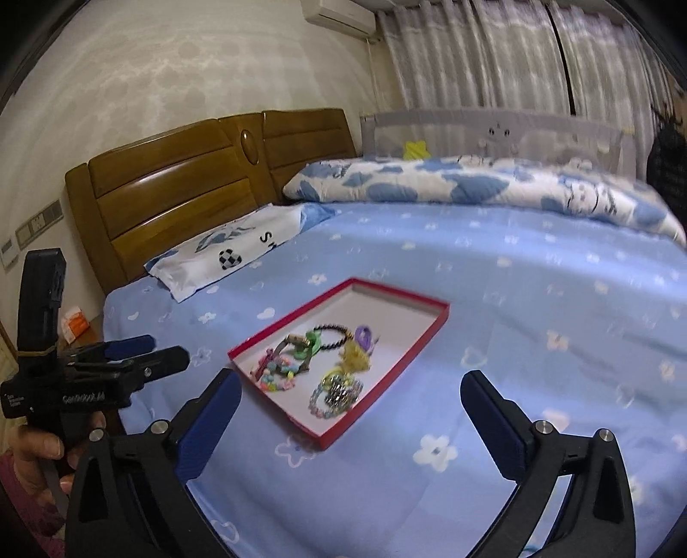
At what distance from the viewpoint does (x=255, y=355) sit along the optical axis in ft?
1.29

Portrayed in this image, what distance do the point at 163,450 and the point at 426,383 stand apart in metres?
0.30

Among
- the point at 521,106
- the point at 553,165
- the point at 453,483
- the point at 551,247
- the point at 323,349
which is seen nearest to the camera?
the point at 453,483

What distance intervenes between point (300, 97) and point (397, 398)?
1.78 m

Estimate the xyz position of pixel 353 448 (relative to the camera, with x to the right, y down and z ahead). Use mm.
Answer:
(4, 160, 239)

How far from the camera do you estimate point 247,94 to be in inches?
41.61

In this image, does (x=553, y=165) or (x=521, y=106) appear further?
(x=521, y=106)

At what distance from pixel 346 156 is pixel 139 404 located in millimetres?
1804

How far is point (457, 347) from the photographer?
0.35 m

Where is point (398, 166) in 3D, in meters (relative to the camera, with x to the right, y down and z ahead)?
(0.237, -0.607, 1.145)

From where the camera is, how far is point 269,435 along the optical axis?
26.1cm

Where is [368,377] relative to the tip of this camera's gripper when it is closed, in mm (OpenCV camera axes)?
(24, 72, 197)

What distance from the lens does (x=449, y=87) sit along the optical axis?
64.59 inches

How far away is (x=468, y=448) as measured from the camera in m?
0.21

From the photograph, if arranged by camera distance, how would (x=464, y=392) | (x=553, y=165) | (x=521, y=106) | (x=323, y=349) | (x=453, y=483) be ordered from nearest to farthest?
(x=464, y=392)
(x=453, y=483)
(x=323, y=349)
(x=553, y=165)
(x=521, y=106)

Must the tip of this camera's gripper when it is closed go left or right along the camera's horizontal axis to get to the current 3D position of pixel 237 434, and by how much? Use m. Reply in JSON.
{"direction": "left", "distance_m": 0.135}

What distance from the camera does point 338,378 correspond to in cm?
32.2

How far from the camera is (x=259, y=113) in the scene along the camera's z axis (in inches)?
43.24

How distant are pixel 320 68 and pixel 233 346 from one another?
1.98 m

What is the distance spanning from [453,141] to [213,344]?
1696 millimetres

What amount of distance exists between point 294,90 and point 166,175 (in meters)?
1.01

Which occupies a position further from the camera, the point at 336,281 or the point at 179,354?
the point at 336,281

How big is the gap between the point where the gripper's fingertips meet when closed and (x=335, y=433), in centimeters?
15.6

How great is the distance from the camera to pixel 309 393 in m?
0.32

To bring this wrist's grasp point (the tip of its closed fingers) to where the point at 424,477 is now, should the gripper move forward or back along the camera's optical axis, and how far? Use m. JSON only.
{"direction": "forward", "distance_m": 0.068}

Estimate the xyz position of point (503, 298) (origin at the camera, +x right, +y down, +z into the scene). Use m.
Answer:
(0.280, 0.009, 0.419)

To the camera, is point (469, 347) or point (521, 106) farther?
point (521, 106)
